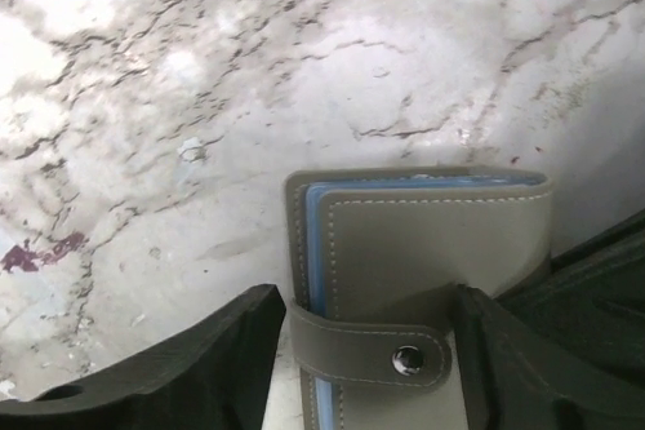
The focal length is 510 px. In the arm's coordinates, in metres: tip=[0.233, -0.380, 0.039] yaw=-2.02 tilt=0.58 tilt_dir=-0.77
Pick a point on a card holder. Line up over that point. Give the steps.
Card holder: pixel (400, 244)
Where the gripper would land: (365, 298)
Offset right in the image: about 0.008 m
Offset up in the image: about 0.020 m
Image right, in the arm's axes = (cos(yaw), sin(yaw)) = (cos(-2.02), sin(-2.02)) = (-0.434, -0.901)
Image up, in the arm's axes = (-sin(yaw), cos(yaw)) = (0.901, -0.434)
Move = offset right * image right + offset up * image up = 0.008 * (-0.434, -0.901) + 0.020 * (0.901, -0.434) = (0.015, -0.016) m
Goal = tip + move = (0.233, -0.380) + (0.015, -0.016) = (0.248, -0.396) m
Distance to move = sqrt(0.015^2 + (-0.016)^2) = 0.022 m
Lined up before the move (within 0.02 m)? 0.022 >= 0.02, so no
